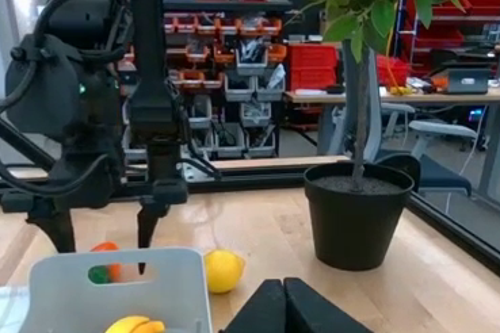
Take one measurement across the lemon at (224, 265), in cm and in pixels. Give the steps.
Real size ≈ 4.1 cm
Edges: (224, 251), (224, 291)
Size in pixels = 291 − 251 = 40 px
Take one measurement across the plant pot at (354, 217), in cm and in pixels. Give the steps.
Real size ≈ 9.3 cm
Edges: (310, 216), (399, 216)
Size in pixels = 399 − 310 = 89 px
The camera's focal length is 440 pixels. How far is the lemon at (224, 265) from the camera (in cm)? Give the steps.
Depth = focal length × real size / size in pixels = 440 × 4.1 / 40 = 45.1 cm
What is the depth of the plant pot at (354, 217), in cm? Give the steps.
Depth = focal length × real size / size in pixels = 440 × 9.3 / 89 = 46.0 cm
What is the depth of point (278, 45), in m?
2.342
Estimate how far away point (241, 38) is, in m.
2.292
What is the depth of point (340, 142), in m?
2.118
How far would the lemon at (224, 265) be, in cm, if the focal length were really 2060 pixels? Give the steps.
Depth = focal length × real size / size in pixels = 2060 × 4.1 / 40 = 211.2 cm
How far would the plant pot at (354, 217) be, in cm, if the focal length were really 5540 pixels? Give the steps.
Depth = focal length × real size / size in pixels = 5540 × 9.3 / 89 = 578.9 cm
